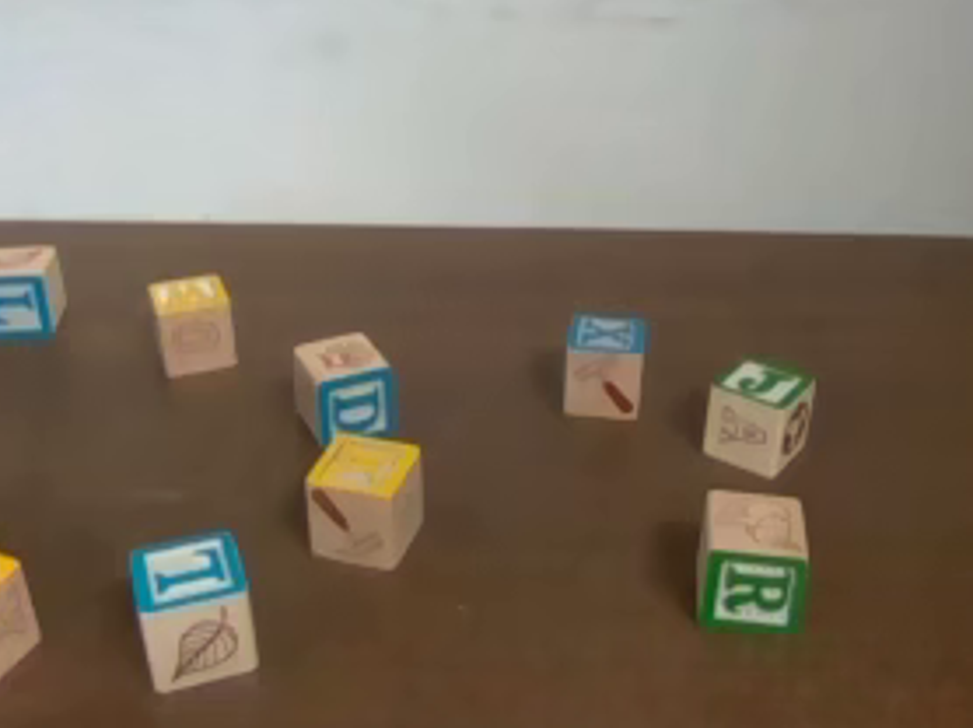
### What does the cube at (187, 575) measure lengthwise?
1.6 in

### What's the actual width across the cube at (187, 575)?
1.1 in

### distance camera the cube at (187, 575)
12.8 in

